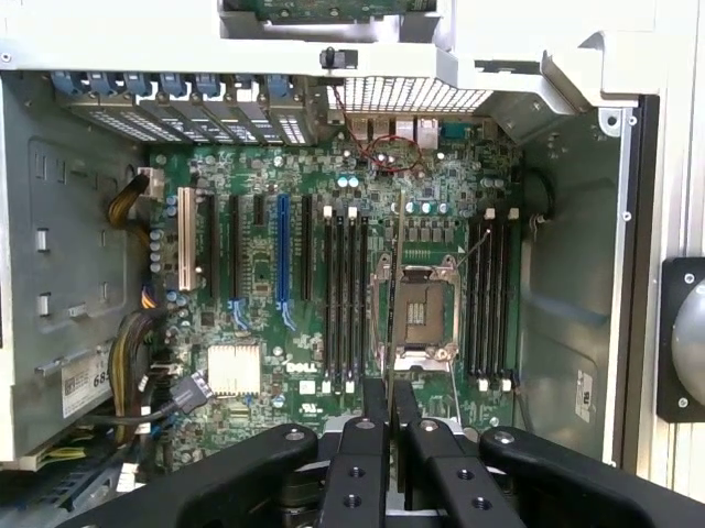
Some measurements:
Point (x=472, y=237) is 1.6 cm above the table.
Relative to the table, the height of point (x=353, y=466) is 29.7 cm.
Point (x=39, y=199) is 12.2 cm above the table.
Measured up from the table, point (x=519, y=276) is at 1.6 cm.
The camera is 38.4 cm above the table.
